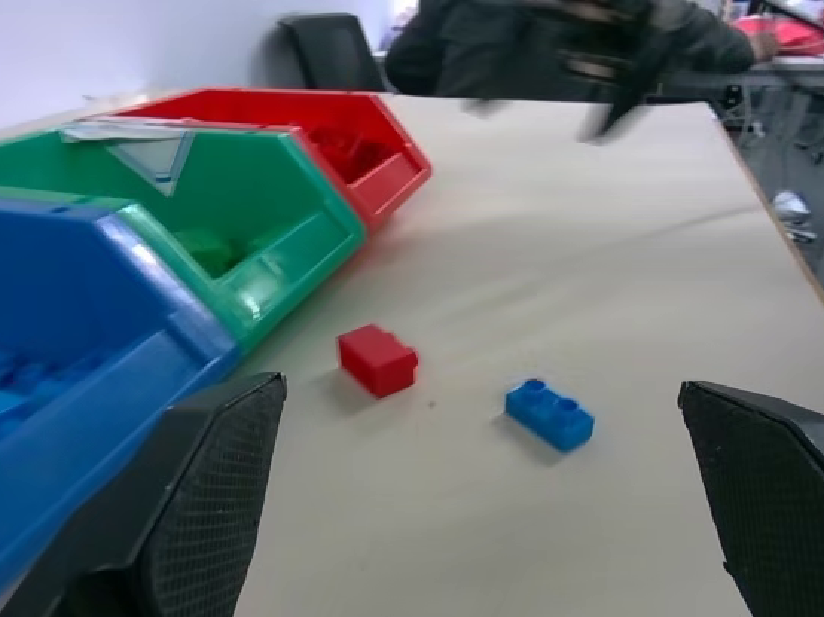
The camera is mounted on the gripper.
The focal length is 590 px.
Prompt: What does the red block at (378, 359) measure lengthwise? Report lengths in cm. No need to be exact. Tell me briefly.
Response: Measured along its longest side, the red block at (378, 359) is about 4 cm.

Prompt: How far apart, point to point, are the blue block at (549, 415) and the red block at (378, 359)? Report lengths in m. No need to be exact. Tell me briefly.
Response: Straight-line distance, the blue block at (549, 415) to the red block at (378, 359): 0.07 m.

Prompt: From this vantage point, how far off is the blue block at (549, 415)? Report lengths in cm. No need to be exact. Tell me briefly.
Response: The blue block at (549, 415) has a depth from the camera of 21 cm.

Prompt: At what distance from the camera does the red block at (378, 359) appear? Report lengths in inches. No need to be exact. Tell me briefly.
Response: The estimated depth of the red block at (378, 359) from the camera is 9 in.

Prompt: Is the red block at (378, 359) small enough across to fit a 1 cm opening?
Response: No

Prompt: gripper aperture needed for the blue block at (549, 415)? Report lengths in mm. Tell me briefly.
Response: Width-wise, the blue block at (549, 415) comes in at 16 mm.

